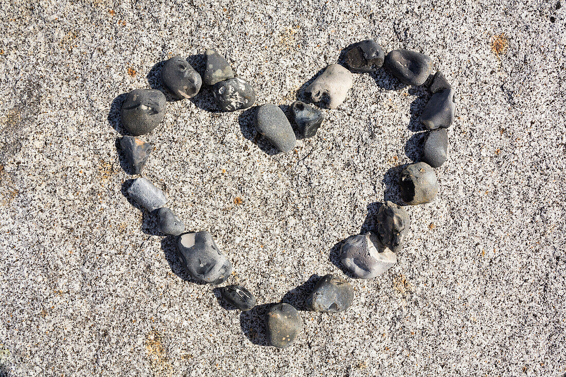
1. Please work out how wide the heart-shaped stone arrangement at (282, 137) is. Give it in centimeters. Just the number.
31.6
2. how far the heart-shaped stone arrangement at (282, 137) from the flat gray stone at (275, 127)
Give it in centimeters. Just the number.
1.2
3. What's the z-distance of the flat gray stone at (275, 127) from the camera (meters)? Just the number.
0.382
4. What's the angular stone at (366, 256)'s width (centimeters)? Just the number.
5.8
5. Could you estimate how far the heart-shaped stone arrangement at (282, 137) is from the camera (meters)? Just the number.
0.384
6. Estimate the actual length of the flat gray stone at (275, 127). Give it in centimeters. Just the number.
5.4
